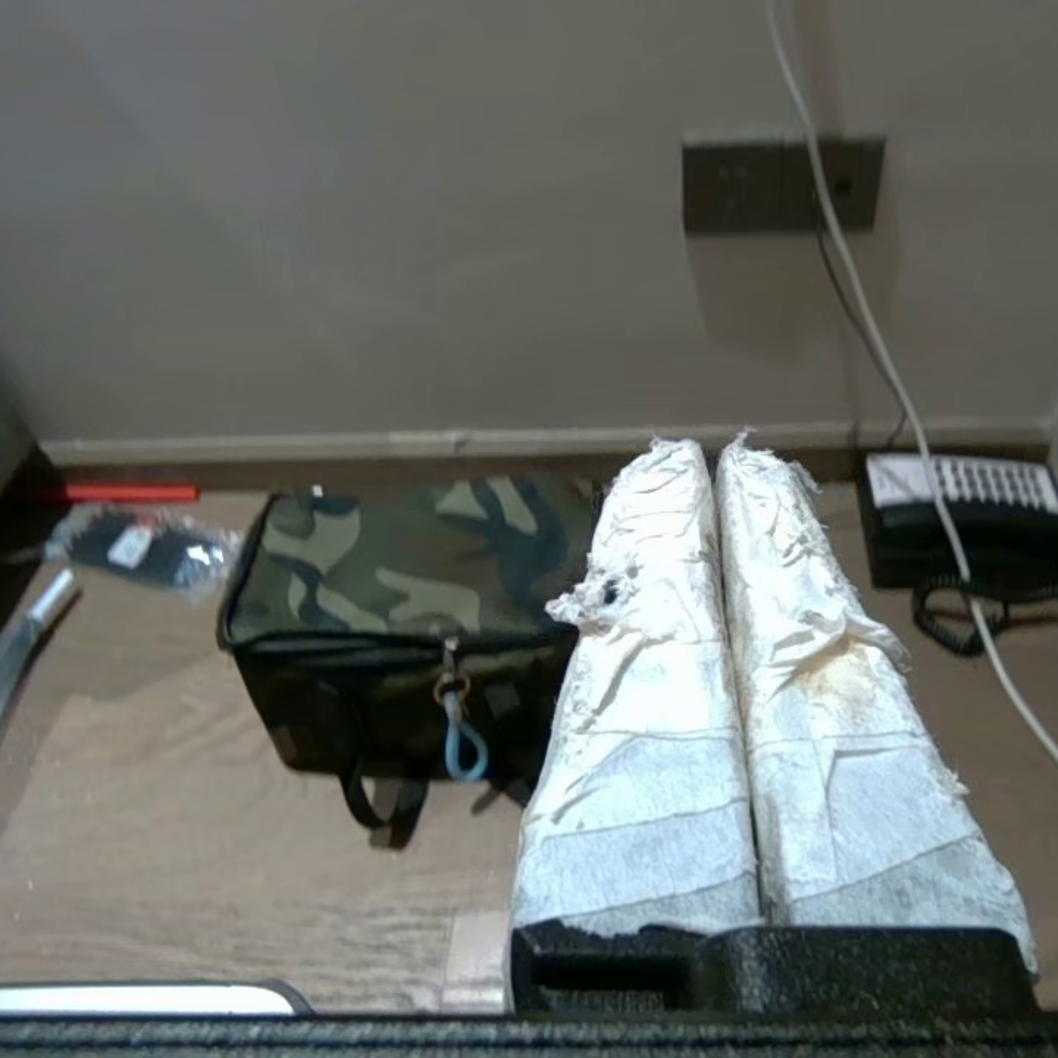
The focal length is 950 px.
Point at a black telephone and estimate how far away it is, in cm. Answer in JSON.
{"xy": [1026, 538], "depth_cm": 93.5}
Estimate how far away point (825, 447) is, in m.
1.057
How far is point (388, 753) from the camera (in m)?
0.831
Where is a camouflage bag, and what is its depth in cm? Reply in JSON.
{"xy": [398, 648], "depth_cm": 75.2}
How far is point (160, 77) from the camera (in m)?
0.793
